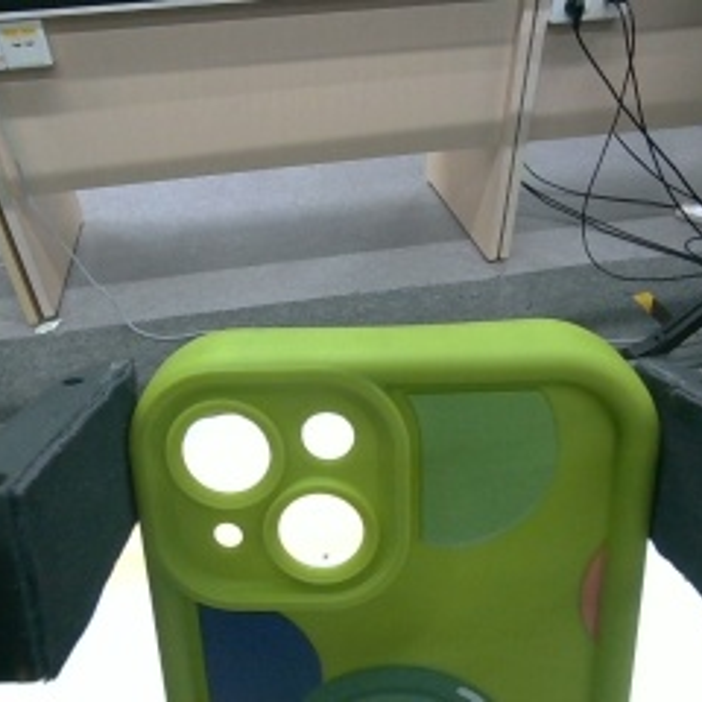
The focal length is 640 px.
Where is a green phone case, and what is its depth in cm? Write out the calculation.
Pixel: (396, 472)
Edges: (141, 511), (647, 511)
Span in pixels = 647 - 141 = 506 px
Physical span ≈ 7.1 cm
Distance from the camera = focal length * physical span / span in pixels = 640 * 7.1 / 506 = 9.0 cm
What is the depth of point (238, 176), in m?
2.243
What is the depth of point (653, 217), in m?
1.826
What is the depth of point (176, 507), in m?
0.090
